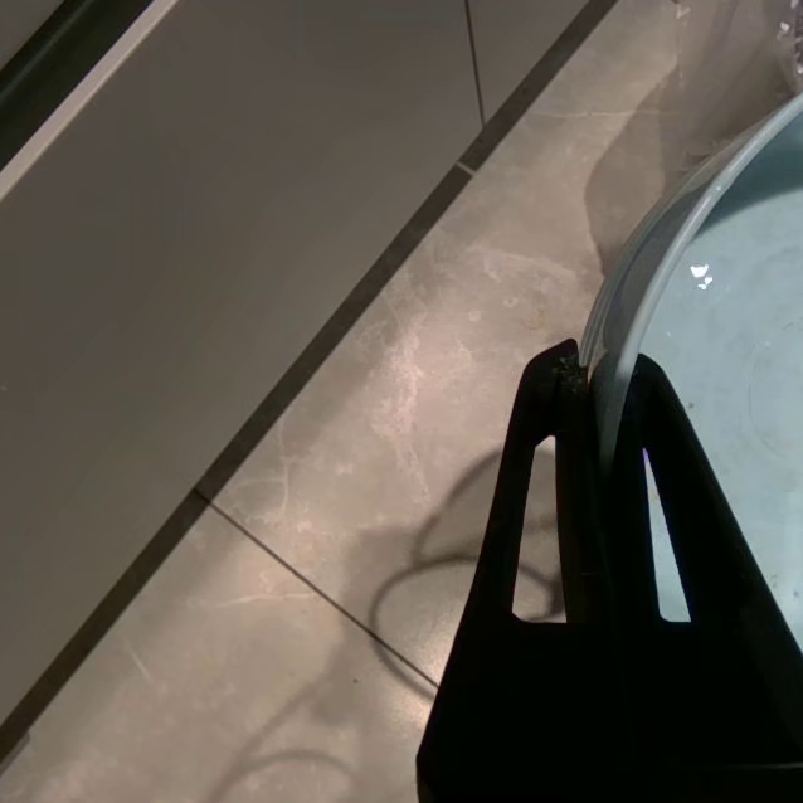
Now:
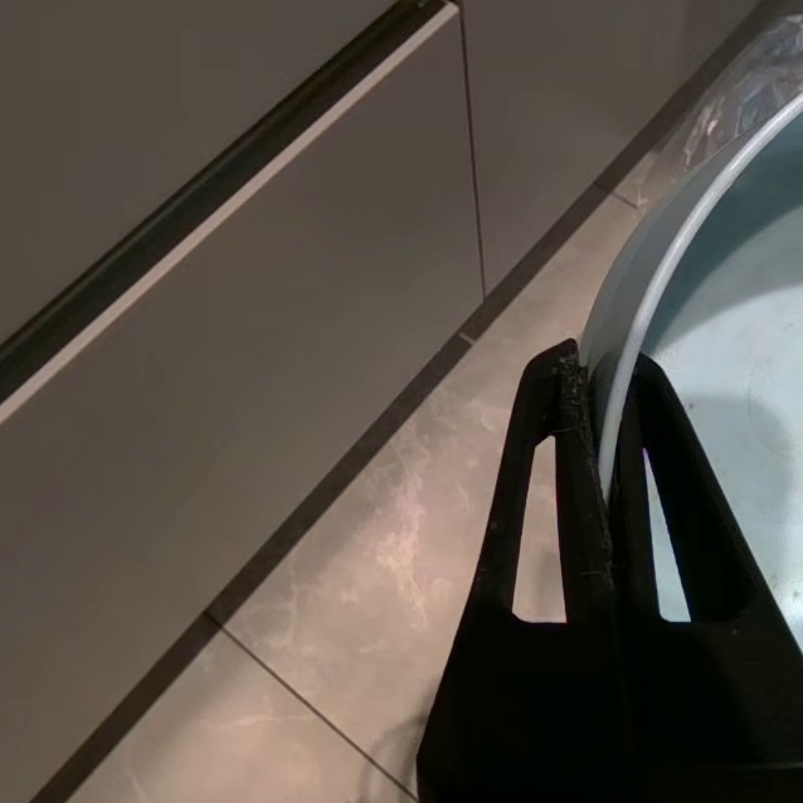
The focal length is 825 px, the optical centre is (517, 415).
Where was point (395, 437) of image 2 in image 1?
[388, 289]
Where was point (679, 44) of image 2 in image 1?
out of view
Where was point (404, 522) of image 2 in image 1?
[401, 386]
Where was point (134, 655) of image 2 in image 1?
[107, 558]
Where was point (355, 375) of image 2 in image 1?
[329, 239]
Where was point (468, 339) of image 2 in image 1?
[468, 169]
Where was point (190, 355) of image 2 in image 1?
[101, 256]
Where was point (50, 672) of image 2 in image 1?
[8, 598]
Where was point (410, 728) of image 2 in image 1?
[416, 604]
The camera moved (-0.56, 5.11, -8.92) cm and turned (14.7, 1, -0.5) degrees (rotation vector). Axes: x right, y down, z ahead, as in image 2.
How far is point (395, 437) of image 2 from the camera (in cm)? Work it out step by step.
In image 1: (388, 289)
Lens distortion: small
Without the rotation = (388, 289) rotated by (-14.7, -1, 0.5) degrees = (374, 501)
Parallax in y = 501 − 437 = 64 px
Pixels from centre = 501 − 415 = 86 px
Depth = (focal length × move down − pixels from centre × move ahead) ÷ parallax = (825 × 5.11 − 86 × (-8.92)) ÷ 64 = (4215.75 − (-767.12)) ÷ 64 = 4982.87 ÷ 64 = 77.9 cm
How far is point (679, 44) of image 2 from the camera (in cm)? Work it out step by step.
In image 1: out of view, so can't triangulate
Estimated depth ≈ 74.7 cm
